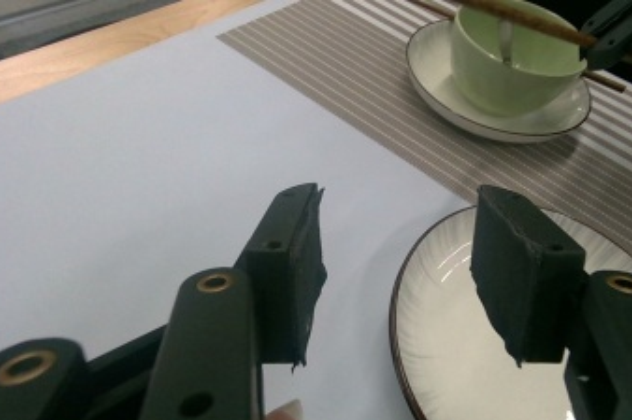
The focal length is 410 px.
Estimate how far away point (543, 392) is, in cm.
22.6
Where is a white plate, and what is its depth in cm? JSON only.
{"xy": [487, 404], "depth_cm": 21.7}
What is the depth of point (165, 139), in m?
0.306
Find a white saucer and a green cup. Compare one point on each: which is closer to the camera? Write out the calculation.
White saucer: pixel (530, 127), depth ≈ 36.4 cm
Green cup: pixel (511, 86), depth ≈ 32.8 cm
Compare the depths: 32.8 < 36.4
Closer: green cup
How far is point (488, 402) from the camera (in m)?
0.217
